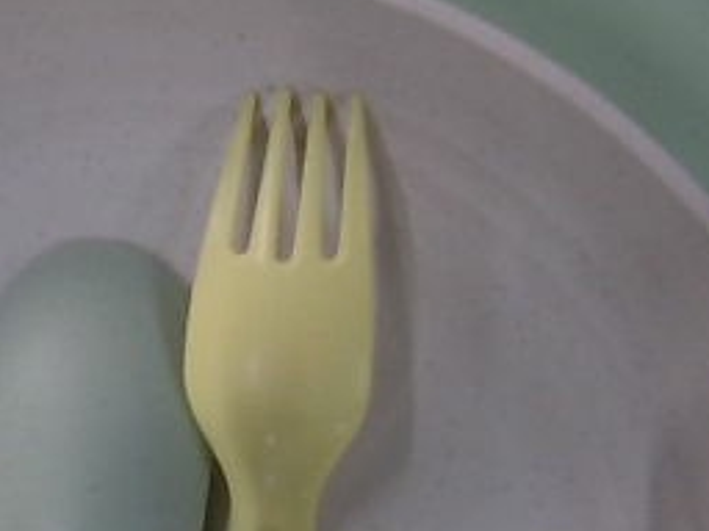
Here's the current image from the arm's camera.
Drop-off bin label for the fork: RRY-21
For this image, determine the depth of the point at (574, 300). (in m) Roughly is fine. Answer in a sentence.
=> The camera's distance to the point at (574, 300) comes out to 0.18 m.
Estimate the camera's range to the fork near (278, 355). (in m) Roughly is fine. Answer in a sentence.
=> From the lens, the fork near (278, 355) is about 0.17 m away.
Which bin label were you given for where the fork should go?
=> The fork should go to the bin labelled RRY-21.
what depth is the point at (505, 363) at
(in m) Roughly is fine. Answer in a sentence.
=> The scene depth at the point at (505, 363) is 0.19 m.
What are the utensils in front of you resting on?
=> A greyish plate
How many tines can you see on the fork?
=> Four tines
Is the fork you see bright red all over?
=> No, the fork is pale yellow.
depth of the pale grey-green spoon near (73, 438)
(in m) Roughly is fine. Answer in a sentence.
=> From the viewpoint of this photo, the pale grey-green spoon near (73, 438) is 0.17 m away.
